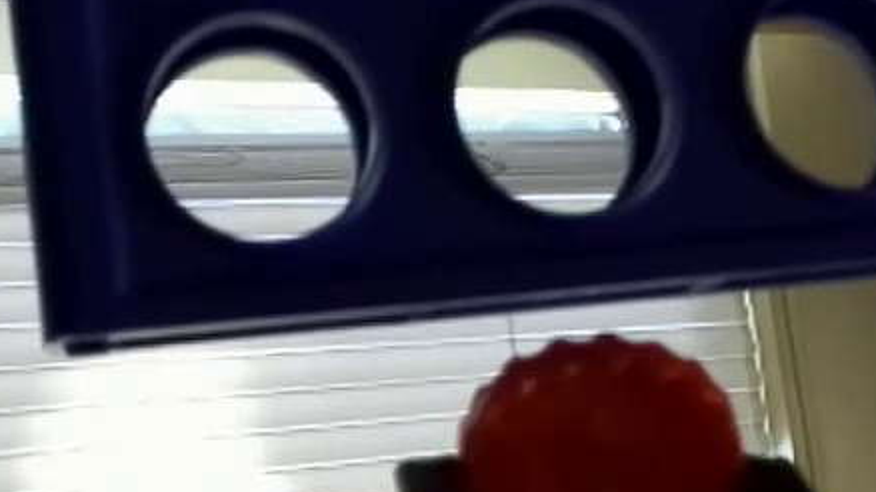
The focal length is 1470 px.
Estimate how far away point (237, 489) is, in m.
0.78
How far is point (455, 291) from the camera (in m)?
0.17
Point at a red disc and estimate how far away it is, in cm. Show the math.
Location: (603, 443)
Opposite edges: (464, 473), (738, 437)
Apparent size = sqrt((738 - 464)^2 + (473 - 437)^2) = 276 px
True size: about 3.0 cm
Depth = focal length * true size / apparent size = 1470 * 3.0 / 276 = 16.0 cm
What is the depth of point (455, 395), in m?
0.84
